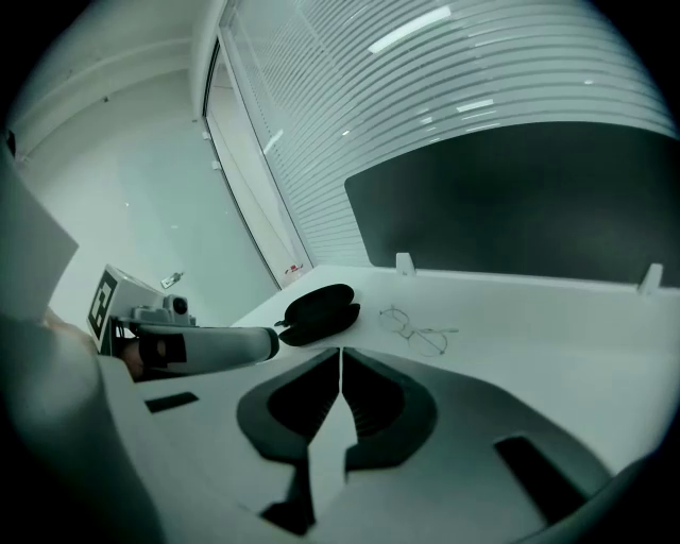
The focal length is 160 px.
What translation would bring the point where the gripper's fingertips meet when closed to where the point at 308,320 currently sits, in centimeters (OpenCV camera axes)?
(-6.1, 5.0, 21.6)

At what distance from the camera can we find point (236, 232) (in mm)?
1176

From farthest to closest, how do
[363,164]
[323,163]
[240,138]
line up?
[240,138], [323,163], [363,164]

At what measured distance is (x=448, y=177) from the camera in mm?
198

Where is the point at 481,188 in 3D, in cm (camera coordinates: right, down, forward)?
(20.6, -12.1, 17.4)

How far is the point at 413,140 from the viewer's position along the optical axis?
236mm

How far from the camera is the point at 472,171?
0.558 feet

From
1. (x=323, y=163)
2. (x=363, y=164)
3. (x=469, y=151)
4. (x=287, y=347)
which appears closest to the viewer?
(x=469, y=151)

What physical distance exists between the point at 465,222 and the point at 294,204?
0.567 meters

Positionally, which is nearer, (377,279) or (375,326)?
(375,326)

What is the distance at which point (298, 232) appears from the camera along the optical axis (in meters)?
0.656

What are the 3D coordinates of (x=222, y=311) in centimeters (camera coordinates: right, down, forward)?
(-97.9, 33.8, 112.6)

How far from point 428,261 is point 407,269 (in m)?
0.051

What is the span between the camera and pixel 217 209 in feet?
3.485

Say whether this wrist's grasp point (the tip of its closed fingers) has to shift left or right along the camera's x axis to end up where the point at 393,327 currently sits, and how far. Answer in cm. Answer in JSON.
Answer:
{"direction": "right", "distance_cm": 9.3}

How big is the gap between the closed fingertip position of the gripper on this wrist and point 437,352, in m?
0.161

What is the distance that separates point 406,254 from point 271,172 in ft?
1.988

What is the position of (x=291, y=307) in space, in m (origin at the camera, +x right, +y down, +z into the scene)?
(-0.116, 0.086, 0.362)

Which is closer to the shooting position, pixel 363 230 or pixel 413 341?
pixel 413 341

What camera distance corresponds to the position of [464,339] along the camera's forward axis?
174mm

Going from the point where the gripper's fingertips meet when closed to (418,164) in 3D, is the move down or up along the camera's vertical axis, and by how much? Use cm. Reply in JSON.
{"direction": "up", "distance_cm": 22.6}

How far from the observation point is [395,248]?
348mm

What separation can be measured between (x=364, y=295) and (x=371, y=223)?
16.5cm

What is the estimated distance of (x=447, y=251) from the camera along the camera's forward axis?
270 millimetres

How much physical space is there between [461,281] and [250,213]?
1.638 metres

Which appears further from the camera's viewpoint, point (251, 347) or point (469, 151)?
point (469, 151)

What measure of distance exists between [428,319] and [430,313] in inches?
0.48
